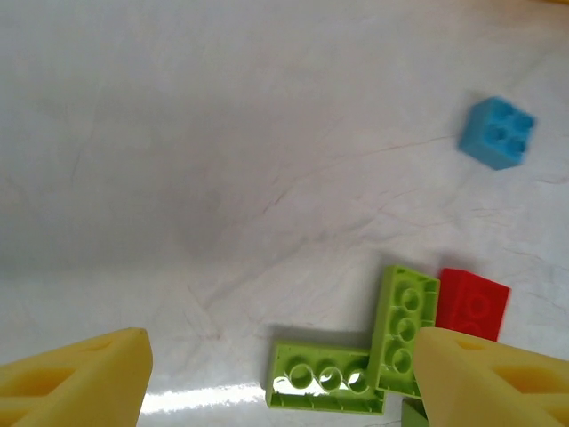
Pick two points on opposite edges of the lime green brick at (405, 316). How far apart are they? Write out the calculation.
Real size ≈ 6.3 cm
Opposite edges: (392, 391), (413, 271)
Apparent size = √((413 - 392)² + (391 - 271)²) = 122 px
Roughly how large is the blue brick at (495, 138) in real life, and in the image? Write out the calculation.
Real size ≈ 3.7 cm
Opposite edges: (486, 164), (509, 102)
Apparent size = √((509 - 486)² + (164 - 102)²) = 66 px
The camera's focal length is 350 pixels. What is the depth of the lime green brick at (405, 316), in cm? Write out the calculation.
Depth = focal length · real size / apparent size = 350 · 6.3 / 122 = 18.1 cm
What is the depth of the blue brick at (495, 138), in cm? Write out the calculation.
Depth = focal length · real size / apparent size = 350 · 3.7 / 66 = 19.6 cm
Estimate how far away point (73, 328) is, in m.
0.169
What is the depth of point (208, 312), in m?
0.182
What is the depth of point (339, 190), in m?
0.201
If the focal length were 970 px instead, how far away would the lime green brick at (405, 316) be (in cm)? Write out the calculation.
Depth = focal length · real size / apparent size = 970 · 6.3 / 122 = 50.1 cm
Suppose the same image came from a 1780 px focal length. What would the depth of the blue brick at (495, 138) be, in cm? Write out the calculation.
Depth = focal length · real size / apparent size = 1780 · 3.7 / 66 = 99.8 cm
